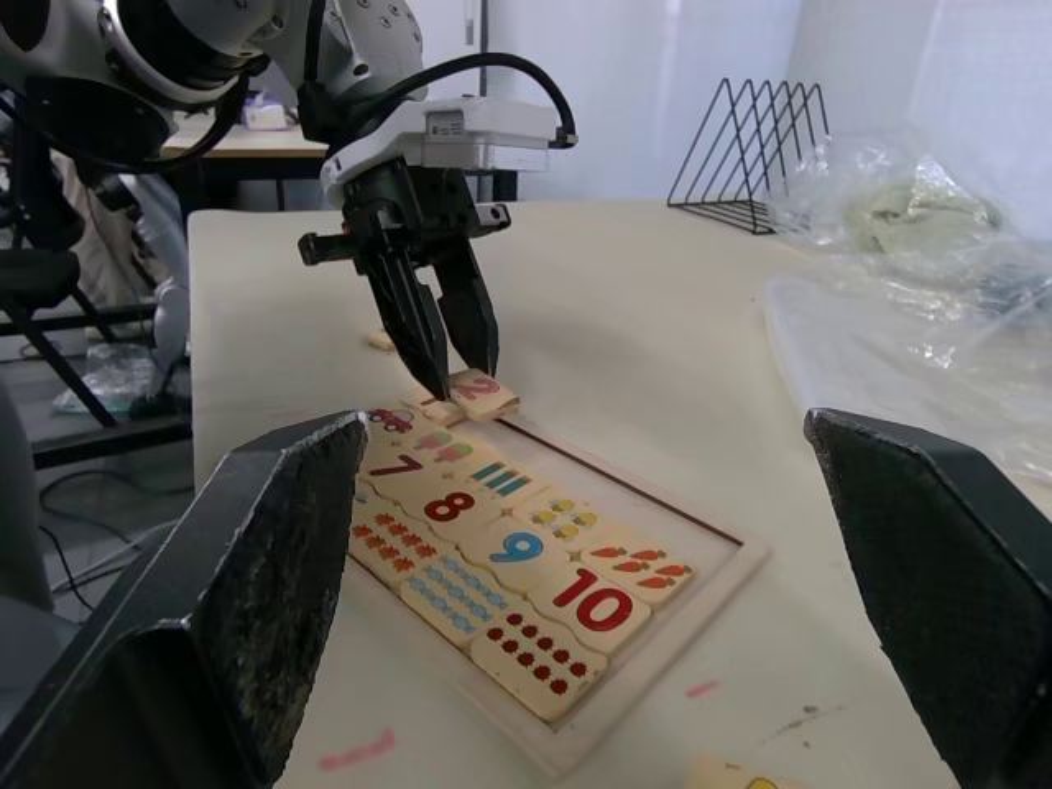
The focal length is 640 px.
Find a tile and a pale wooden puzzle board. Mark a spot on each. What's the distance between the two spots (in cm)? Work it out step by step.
Tile: at (523, 650), depth ≈ 20.0 cm
Pale wooden puzzle board: at (725, 558), depth ≈ 24.7 cm
Offset across the image ≈ 7.9 cm
Depth offset = 24.7 - 20.0 = 4.7 cm
Straight-line distance = √(offset across the image² + depth offset²) = √(7.9² + 4.7²) = 9.2 cm
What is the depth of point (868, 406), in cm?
34.0
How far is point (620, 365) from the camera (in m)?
0.398
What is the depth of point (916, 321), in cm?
45.2
